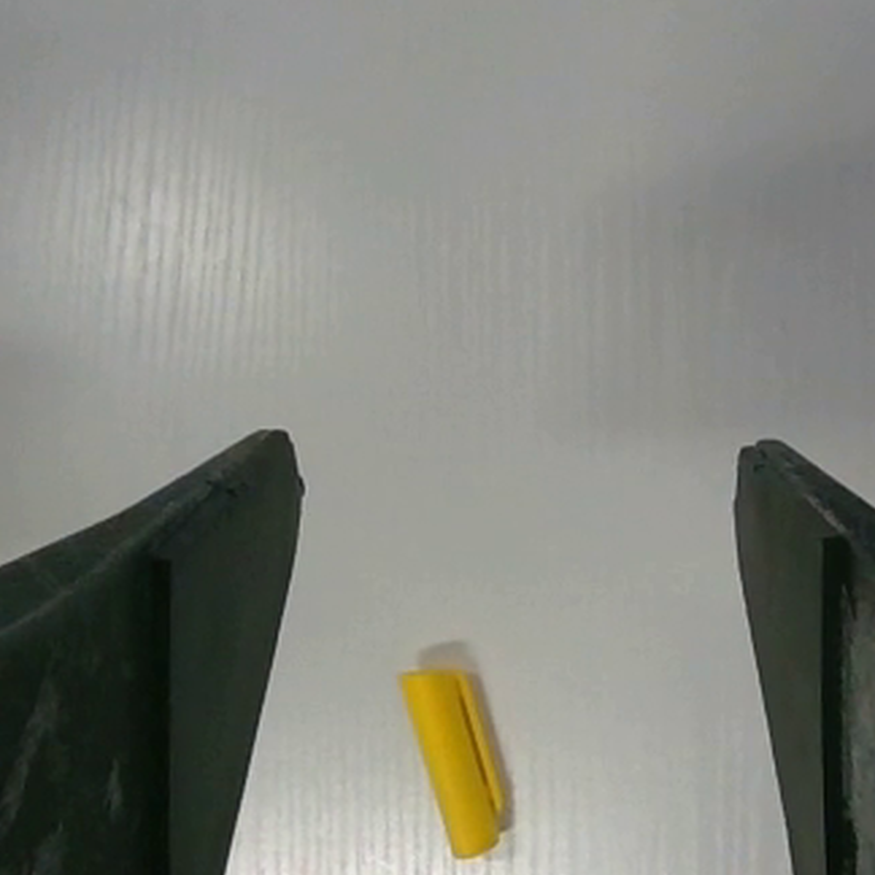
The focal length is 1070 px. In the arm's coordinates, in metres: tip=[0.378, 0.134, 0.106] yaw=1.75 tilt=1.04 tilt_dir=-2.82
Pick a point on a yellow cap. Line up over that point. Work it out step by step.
Yellow cap: pixel (438, 698)
Spot straight below the gripper: (645, 461)
Error right in the image ≈ -0.046 m
Error up in the image ≈ -0.054 m
Image right, in the arm's axes = (cos(yaw), sin(yaw)) = (cos(1.75), sin(1.75)) = (-0.178, 0.984)
Image up, in the arm's axes = (-sin(yaw), cos(yaw)) = (-0.984, -0.178)
Move = error right × image right + error up × image up = -0.046 × (-0.178, 0.984) + (-0.054) × (-0.984, -0.178) = (0.061, -0.036) m
Target = tip + move = (0.378, 0.134) + (0.061, -0.036) = (0.439, 0.098) m
Distance to move = √(0.061² + (-0.036)²) = 0.071 m
Already lined up (within 0.02 m)? 0.071 ≥ 0.02, so no
